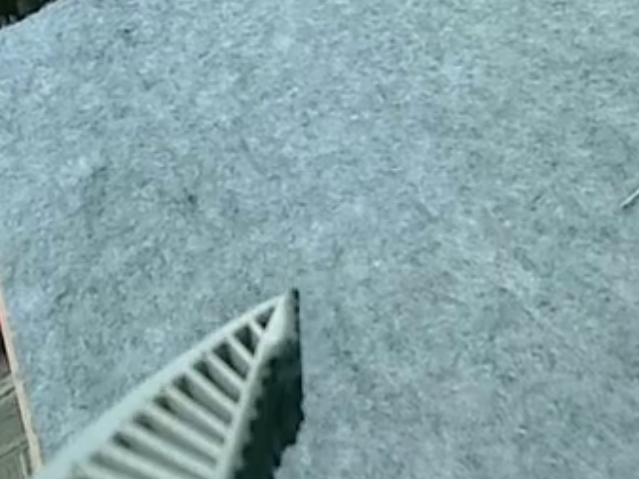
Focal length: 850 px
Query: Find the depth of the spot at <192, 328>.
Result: 11.4 inches.
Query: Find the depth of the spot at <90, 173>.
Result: 13.5 inches.
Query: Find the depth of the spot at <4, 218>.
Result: 13.6 inches.
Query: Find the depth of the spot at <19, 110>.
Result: 14.8 inches.
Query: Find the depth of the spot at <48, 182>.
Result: 13.7 inches.
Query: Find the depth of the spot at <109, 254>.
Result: 12.5 inches.
